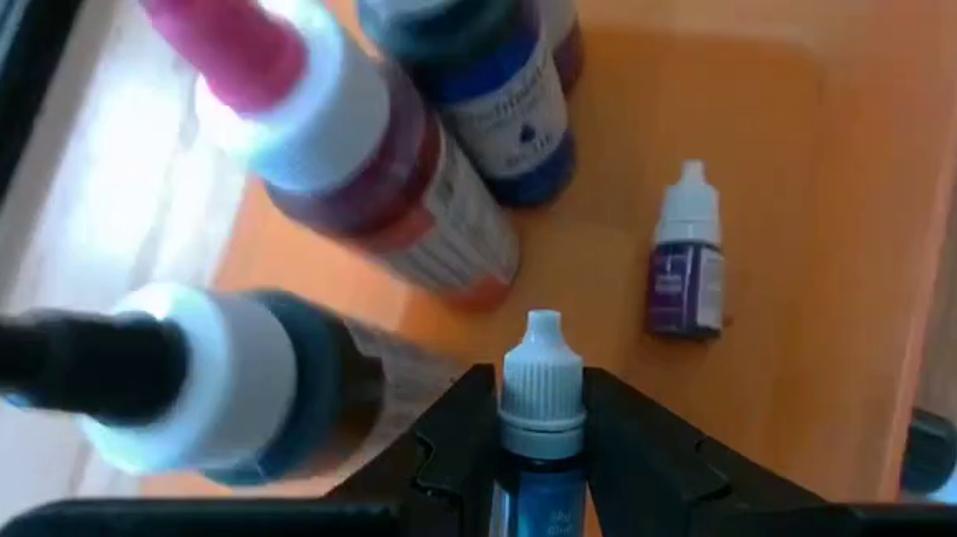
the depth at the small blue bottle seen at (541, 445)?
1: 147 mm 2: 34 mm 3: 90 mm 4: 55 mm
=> 3
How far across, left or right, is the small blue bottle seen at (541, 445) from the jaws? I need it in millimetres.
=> left by 3 mm
